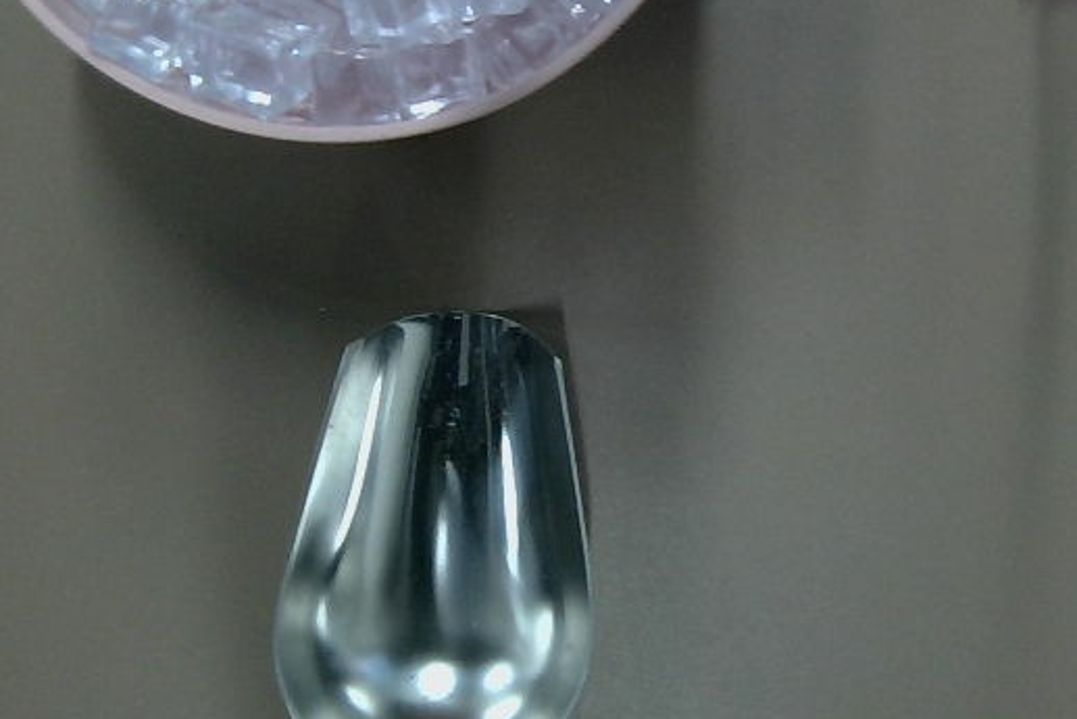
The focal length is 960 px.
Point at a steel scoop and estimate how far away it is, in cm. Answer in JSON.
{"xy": [432, 632], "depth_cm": 30.4}
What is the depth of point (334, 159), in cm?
32.6
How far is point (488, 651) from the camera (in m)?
0.30
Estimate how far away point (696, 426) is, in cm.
33.2
